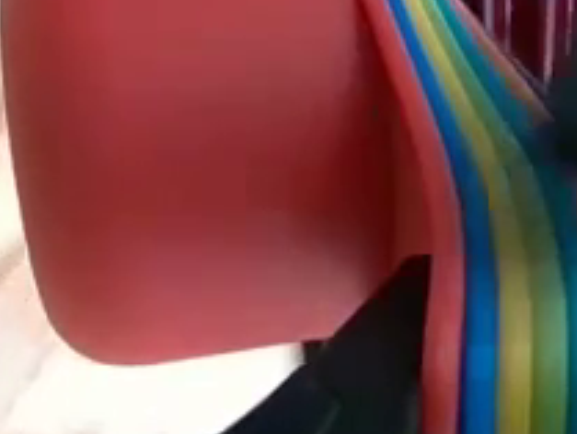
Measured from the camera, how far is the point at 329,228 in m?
0.112

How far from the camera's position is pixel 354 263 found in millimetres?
114

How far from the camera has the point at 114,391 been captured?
17.27 inches

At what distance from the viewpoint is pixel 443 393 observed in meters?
0.076

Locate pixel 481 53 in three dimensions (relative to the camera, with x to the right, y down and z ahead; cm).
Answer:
(2.3, -1.9, 10.2)

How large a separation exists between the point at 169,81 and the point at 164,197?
14 millimetres

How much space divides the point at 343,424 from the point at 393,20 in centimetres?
5.3

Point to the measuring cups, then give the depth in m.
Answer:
(233,134), 0.107 m

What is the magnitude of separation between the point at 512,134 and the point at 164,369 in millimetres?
424

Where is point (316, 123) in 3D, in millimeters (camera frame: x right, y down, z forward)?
(4, -11, 107)

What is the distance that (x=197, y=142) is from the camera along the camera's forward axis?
4.22 inches

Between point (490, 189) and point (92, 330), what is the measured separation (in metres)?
0.057

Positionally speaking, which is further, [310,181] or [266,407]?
[310,181]

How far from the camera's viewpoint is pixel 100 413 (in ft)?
1.401

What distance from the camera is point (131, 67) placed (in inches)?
4.16

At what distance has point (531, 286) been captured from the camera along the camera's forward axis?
0.080m

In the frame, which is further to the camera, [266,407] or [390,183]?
[390,183]
